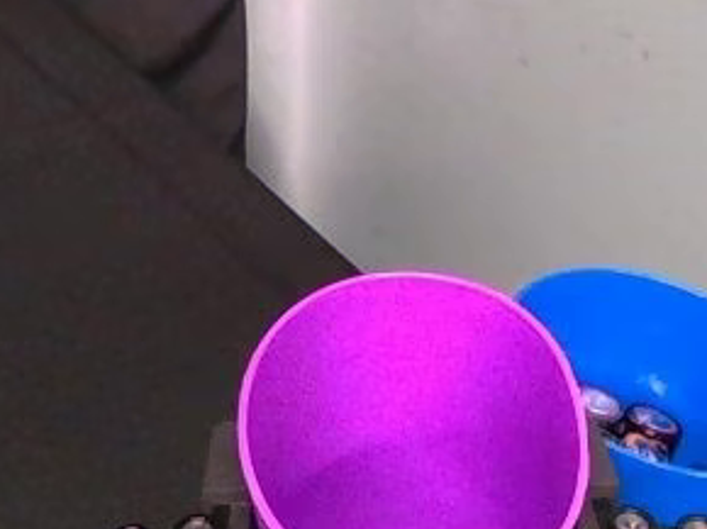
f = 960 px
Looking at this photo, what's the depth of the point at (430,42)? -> 830 mm.
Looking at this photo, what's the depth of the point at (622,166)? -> 699 mm.
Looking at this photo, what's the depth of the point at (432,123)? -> 865 mm.
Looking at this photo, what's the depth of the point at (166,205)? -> 529 mm.
